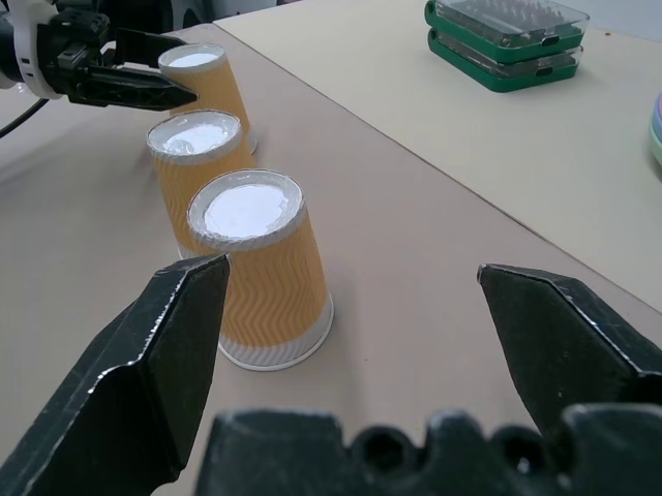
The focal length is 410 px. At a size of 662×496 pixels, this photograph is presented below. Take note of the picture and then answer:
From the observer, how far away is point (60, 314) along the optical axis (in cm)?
24.8

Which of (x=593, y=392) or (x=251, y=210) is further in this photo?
(x=251, y=210)

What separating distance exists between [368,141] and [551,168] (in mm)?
156

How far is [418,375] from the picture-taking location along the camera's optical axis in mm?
208

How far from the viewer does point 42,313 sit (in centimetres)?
24.9

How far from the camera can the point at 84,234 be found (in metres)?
0.302

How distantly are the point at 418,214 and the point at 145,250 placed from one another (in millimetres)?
196

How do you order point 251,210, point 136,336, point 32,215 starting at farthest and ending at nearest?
point 32,215 > point 251,210 > point 136,336

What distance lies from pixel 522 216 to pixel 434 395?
15.6 centimetres

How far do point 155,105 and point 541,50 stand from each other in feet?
1.244

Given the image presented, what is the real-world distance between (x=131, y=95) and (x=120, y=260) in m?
0.117

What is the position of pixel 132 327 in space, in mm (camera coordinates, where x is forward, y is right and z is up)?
(64, -30, -13)

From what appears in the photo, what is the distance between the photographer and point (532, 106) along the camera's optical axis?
41.0cm

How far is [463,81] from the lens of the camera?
0.465m

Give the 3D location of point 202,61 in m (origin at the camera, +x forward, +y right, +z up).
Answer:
(0.306, -0.093, 0.138)

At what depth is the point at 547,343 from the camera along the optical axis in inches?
3.00

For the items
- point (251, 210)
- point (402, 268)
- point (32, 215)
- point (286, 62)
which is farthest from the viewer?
point (286, 62)

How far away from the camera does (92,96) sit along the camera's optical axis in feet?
0.929

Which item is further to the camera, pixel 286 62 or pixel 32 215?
pixel 286 62

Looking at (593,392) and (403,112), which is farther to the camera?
(403,112)

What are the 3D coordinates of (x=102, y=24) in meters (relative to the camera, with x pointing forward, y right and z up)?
(0.296, -0.163, 0.161)

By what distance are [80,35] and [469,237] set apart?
303 millimetres

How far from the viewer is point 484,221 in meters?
0.290
